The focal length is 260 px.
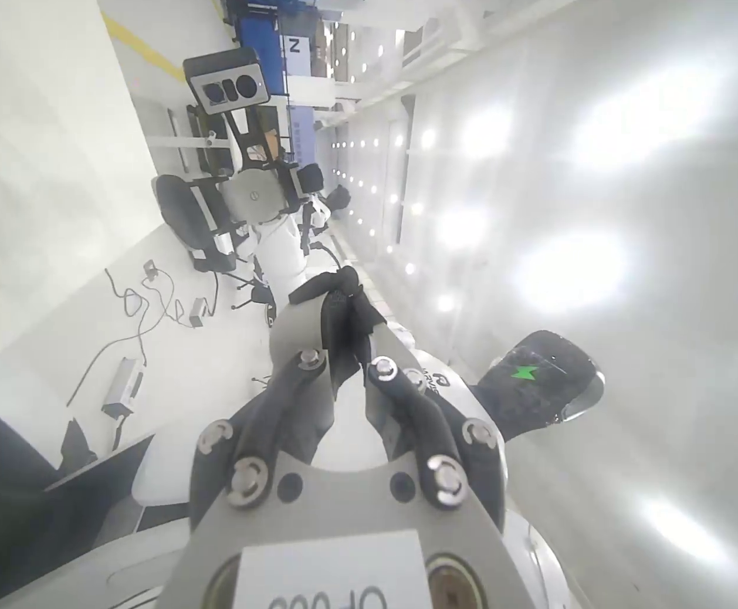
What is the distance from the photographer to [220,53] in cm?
21.8

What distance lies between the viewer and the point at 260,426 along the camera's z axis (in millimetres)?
68

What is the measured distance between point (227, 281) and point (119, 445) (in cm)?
215.8

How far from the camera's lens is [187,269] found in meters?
2.114

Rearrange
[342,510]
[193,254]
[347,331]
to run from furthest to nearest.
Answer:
1. [193,254]
2. [347,331]
3. [342,510]

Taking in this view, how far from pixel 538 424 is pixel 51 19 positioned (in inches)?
41.15

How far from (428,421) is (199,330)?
265.7 cm

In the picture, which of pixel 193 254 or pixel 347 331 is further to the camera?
pixel 193 254

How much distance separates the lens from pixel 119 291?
1.338m

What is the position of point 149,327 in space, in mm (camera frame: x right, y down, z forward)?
(-1372, 143, 1551)

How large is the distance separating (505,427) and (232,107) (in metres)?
0.688

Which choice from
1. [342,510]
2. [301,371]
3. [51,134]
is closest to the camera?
[342,510]

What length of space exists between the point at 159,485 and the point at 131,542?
0.078 metres

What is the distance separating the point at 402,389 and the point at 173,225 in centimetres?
21.2

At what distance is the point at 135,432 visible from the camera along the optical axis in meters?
1.356

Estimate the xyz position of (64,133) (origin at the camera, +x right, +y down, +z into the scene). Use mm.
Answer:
(-435, -244, 343)

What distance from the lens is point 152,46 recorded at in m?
1.914

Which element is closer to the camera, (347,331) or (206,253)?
(347,331)

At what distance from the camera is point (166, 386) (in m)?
1.680

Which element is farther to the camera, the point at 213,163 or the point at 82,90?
the point at 213,163

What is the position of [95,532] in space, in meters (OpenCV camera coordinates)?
(-0.595, 0.493, 0.539)

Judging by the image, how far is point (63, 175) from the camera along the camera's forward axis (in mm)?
338

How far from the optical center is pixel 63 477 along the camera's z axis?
1.930 feet
